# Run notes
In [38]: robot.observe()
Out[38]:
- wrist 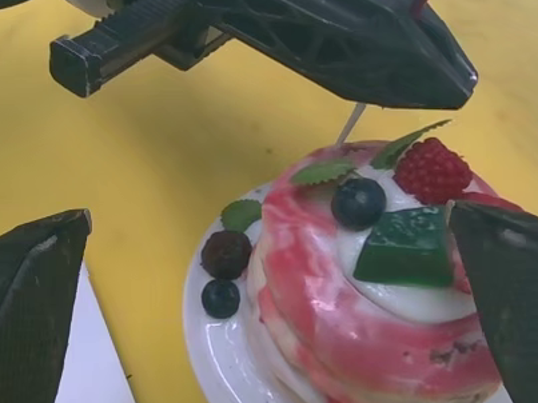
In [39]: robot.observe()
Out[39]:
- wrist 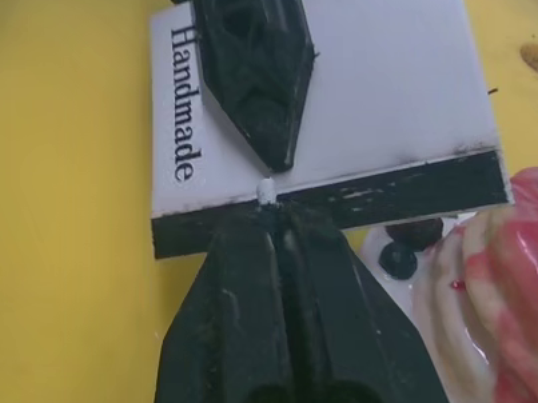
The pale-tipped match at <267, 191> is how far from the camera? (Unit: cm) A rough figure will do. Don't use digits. eleven centimetres
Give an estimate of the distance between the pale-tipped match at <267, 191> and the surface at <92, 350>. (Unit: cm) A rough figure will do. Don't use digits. eight centimetres
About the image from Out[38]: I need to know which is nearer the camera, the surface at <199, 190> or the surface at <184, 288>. the surface at <184, 288>
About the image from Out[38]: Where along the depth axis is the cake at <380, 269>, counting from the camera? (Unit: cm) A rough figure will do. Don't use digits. fourteen centimetres
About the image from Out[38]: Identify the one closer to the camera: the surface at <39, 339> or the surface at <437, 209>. the surface at <39, 339>
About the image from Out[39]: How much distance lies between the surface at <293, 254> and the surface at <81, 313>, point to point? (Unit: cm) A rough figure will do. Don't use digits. eleven centimetres
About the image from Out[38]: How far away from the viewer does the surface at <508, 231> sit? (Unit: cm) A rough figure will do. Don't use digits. nine centimetres
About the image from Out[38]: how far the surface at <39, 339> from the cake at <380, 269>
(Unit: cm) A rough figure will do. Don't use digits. nine centimetres
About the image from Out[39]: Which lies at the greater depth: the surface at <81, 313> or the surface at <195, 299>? the surface at <81, 313>
